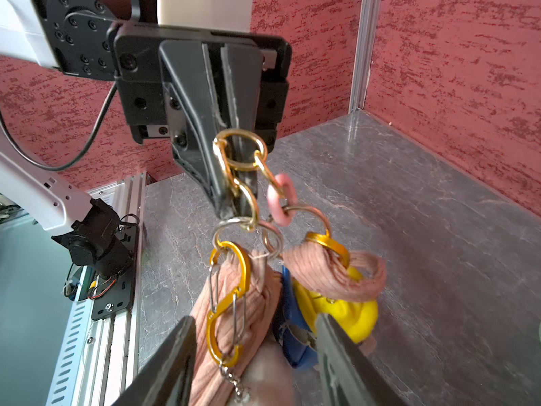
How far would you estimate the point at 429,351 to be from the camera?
322mm

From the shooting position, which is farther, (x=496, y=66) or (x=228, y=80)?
(x=496, y=66)

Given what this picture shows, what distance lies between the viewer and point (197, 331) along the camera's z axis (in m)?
0.149

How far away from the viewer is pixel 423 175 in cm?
53.3

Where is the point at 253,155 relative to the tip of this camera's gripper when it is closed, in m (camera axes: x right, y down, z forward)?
(0.000, -0.067, -0.004)

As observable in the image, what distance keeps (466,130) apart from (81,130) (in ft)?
2.980

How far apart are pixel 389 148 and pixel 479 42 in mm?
233

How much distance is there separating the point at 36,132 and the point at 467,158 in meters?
1.015

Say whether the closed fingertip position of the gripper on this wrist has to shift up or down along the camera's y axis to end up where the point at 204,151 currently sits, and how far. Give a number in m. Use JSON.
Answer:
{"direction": "up", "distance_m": 0.069}

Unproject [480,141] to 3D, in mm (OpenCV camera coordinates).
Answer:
(434, -119, 508)

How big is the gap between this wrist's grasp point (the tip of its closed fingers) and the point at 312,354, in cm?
10.7

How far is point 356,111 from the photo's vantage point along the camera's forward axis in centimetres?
75.0

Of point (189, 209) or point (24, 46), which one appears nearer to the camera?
point (24, 46)

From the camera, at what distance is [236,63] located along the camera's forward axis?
0.110 metres

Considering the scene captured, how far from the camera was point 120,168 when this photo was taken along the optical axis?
64.3 centimetres

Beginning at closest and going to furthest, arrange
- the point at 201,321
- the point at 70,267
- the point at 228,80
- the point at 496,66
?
the point at 228,80 < the point at 201,321 < the point at 496,66 < the point at 70,267

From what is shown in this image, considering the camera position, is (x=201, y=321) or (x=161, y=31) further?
(x=201, y=321)

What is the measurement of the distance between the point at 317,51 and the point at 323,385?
0.738m

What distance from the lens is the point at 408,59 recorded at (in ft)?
1.928

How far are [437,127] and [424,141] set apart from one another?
49 mm

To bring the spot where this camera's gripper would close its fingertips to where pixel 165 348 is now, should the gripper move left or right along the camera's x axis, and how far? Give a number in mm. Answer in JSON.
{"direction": "left", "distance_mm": 27}

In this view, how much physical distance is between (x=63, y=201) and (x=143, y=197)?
285 millimetres

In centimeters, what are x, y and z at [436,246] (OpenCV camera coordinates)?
(28.5, 6.9, 42.1)

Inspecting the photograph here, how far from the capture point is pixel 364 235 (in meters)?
0.449

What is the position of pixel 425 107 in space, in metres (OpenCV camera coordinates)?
(0.381, -0.222, 0.592)

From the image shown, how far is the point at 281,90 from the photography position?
0.150 meters

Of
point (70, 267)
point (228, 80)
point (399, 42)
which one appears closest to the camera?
point (228, 80)
